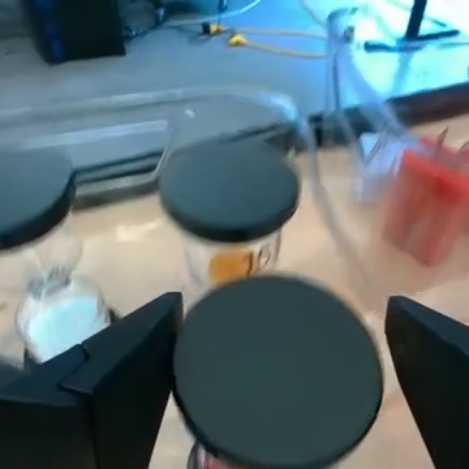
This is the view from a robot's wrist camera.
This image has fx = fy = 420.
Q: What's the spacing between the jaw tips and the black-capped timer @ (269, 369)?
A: 2.3 cm
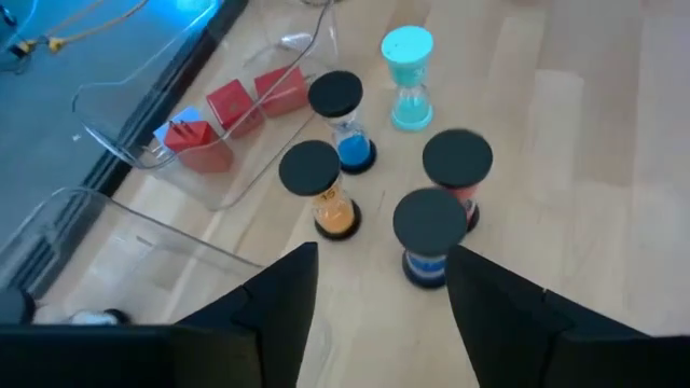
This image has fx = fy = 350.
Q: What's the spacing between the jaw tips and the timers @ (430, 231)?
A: 11.6 cm
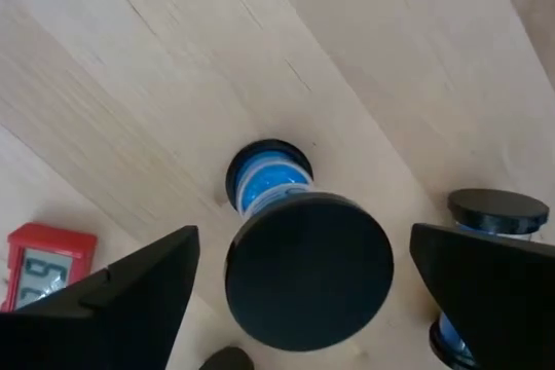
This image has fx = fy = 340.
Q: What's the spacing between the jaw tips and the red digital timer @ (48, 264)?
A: 13.9 cm
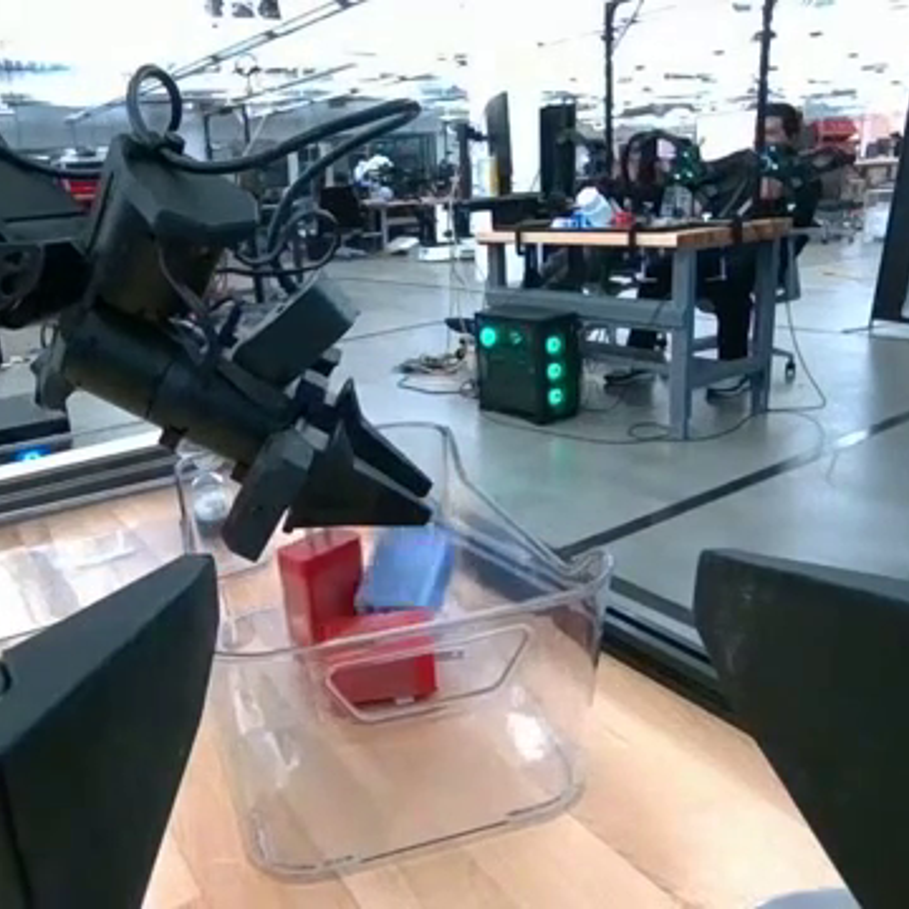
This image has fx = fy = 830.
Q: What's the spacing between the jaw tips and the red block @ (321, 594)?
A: 36.7 cm
